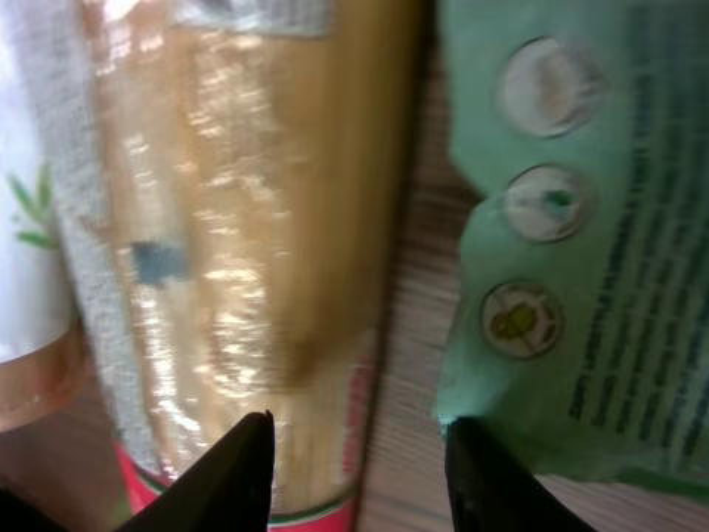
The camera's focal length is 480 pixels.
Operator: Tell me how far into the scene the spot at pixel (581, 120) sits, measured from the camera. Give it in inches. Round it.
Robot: 3
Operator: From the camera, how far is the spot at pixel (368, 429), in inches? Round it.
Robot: 6
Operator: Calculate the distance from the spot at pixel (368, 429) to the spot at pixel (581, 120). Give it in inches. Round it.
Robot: 4
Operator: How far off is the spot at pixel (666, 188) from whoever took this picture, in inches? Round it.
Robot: 3
